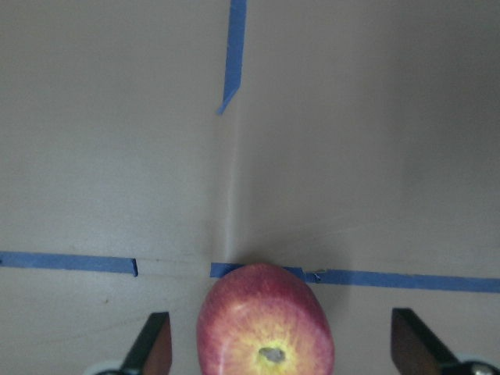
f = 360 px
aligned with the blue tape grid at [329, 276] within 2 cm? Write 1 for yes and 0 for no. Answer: 0
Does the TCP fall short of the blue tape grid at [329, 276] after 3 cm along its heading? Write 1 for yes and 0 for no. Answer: 1
